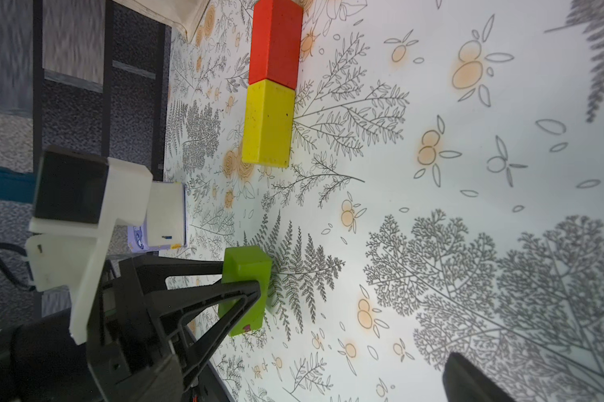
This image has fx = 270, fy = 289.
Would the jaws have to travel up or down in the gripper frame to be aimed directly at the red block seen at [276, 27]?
In the gripper's frame, the vertical direction toward the red block seen at [276, 27] is up.

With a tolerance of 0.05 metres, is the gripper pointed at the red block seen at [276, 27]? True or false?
false

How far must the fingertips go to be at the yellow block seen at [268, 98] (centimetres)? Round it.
18 centimetres in a straight line.

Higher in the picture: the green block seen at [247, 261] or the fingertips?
The green block seen at [247, 261] is higher in the picture.

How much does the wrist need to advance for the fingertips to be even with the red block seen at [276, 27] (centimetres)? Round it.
18 centimetres forward.

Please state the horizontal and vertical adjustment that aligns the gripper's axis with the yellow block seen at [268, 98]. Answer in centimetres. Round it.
It's 3 centimetres left and 7 centimetres up in the gripper's frame.

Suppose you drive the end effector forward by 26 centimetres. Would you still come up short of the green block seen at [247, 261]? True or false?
false

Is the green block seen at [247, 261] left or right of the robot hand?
Should be left.

